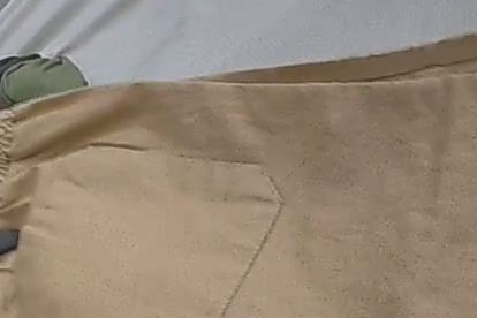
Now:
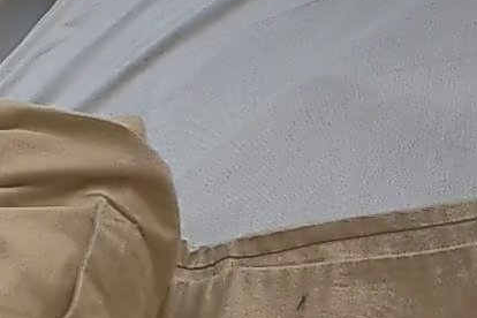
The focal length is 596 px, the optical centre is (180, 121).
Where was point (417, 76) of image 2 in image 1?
out of view
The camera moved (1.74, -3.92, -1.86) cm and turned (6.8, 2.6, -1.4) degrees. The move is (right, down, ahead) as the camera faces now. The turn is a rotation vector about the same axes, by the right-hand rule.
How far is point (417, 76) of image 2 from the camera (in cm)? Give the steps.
In image 1: out of view, so can't triangulate
Depth ≈ 38.8 cm
